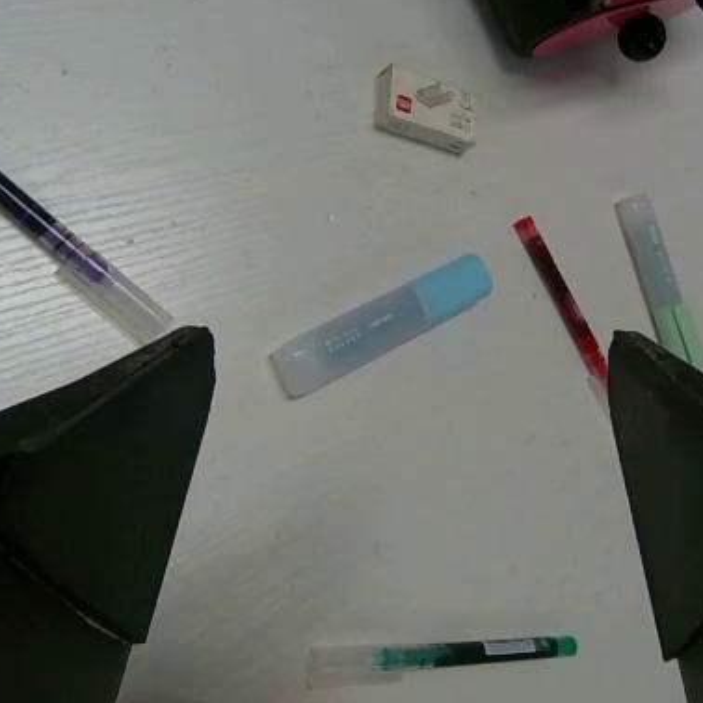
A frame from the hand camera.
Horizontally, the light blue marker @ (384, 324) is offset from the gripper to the left.
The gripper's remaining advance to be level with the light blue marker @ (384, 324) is 0.11 meters.
